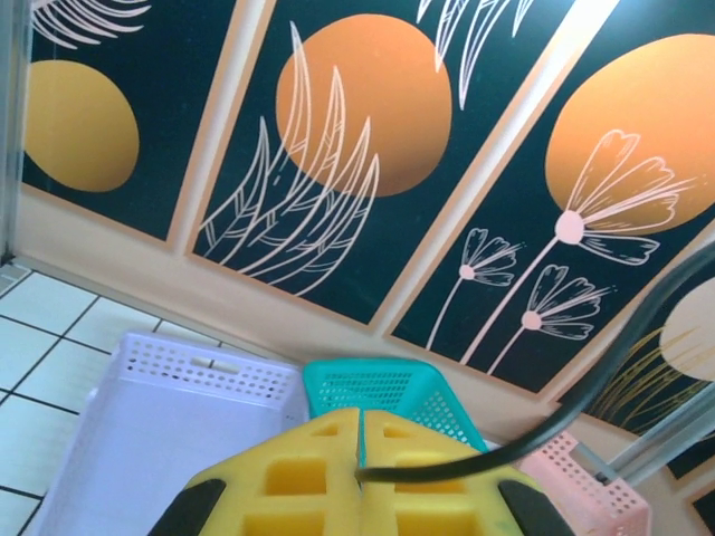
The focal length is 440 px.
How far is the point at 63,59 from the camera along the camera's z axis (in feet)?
1.80

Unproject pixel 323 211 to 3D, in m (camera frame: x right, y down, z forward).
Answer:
(-0.046, -0.086, 0.643)

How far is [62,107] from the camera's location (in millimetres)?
581

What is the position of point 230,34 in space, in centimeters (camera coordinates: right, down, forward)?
(-15.0, -28.4, 52.7)

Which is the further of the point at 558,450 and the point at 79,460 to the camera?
the point at 558,450

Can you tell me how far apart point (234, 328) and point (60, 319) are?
253 mm

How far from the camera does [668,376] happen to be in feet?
2.56

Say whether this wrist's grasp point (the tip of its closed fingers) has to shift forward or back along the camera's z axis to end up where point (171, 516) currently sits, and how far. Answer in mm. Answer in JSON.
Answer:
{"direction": "back", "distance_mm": 37}

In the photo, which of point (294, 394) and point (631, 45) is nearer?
point (631, 45)

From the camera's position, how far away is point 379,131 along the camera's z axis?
0.58 m

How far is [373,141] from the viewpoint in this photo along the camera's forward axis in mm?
587

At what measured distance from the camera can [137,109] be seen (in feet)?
1.90

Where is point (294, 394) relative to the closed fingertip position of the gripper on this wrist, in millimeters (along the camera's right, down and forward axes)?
(-89, 145, 544)

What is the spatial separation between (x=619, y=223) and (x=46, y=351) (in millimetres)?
809

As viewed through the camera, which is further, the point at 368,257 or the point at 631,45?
the point at 368,257

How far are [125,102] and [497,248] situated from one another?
0.55 meters

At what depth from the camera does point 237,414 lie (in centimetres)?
62.7

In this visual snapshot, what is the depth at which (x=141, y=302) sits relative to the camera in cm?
71.8

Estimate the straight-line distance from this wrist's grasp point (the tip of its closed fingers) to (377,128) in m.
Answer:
0.53

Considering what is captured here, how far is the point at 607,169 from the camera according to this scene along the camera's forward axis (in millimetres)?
592

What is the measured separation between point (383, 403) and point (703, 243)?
1.783 ft

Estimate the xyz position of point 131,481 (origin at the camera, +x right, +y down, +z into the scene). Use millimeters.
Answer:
(-254, 240, 497)

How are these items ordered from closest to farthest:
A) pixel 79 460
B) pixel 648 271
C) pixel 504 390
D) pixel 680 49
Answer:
pixel 79 460
pixel 680 49
pixel 648 271
pixel 504 390

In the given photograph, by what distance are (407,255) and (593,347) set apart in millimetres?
374

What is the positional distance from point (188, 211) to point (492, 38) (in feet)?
1.54

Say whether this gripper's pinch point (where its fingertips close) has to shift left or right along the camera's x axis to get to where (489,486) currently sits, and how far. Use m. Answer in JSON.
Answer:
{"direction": "right", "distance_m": 0.018}

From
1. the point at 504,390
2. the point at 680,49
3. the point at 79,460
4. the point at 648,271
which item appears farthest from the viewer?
the point at 504,390
